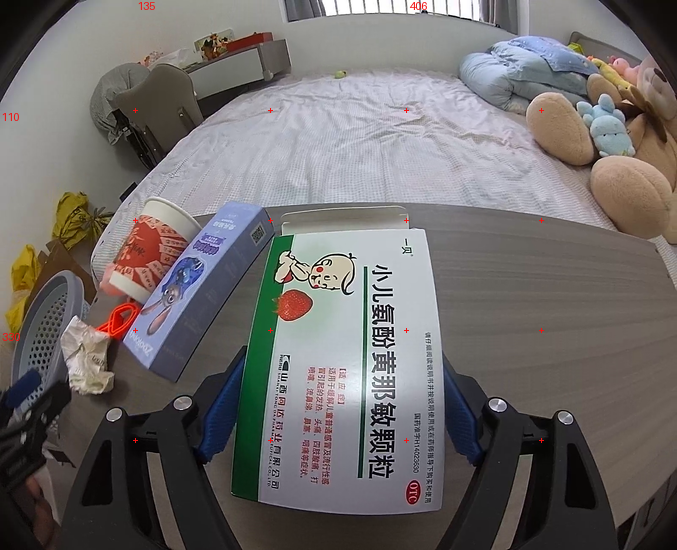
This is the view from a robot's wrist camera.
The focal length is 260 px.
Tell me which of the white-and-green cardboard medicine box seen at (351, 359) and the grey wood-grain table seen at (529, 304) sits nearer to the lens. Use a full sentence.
Of the two, the white-and-green cardboard medicine box seen at (351, 359) and the grey wood-grain table seen at (529, 304), the one nearest the camera is the white-and-green cardboard medicine box.
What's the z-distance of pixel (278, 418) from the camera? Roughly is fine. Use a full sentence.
The distance between the lens and pixel (278, 418) is 9 cm.
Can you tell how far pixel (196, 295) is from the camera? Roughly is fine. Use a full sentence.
The camera sees pixel (196, 295) at a depth of 16 cm.
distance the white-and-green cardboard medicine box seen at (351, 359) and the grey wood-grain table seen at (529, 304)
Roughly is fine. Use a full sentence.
The white-and-green cardboard medicine box seen at (351, 359) and the grey wood-grain table seen at (529, 304) sit about 15 cm from each other.
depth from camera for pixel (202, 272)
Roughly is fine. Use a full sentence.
The depth at pixel (202, 272) is 17 cm.
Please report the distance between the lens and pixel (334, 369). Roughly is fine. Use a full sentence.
The depth at pixel (334, 369) is 9 cm.
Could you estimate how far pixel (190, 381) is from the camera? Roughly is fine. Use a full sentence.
The camera is separated from pixel (190, 381) by 15 cm.
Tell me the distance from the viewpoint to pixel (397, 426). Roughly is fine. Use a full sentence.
Pixel (397, 426) lies at roughly 8 cm from the camera.
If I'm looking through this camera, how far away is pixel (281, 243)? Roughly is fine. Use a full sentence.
From the viewpoint of this photo, pixel (281, 243) is 13 cm away.
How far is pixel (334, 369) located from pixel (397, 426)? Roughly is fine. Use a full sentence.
Between pixel (334, 369) and pixel (397, 426), the distance is 3 cm.
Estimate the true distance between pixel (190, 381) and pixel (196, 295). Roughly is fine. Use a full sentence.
A string stretched from pixel (190, 381) to pixel (196, 295) would measure 6 cm.
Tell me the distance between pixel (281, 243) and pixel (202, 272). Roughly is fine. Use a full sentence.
The segment joining pixel (281, 243) and pixel (202, 272) has a length of 8 cm.
